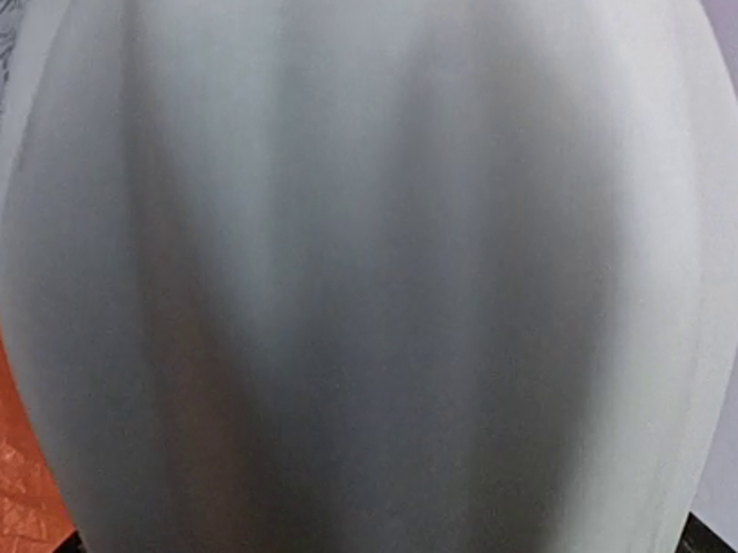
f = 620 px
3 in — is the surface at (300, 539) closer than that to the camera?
yes
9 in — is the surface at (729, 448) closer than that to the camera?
no
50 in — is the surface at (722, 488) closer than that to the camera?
yes
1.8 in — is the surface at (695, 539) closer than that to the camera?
no
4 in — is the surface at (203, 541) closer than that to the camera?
yes
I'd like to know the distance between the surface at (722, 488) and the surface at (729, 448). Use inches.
about 1.6 in
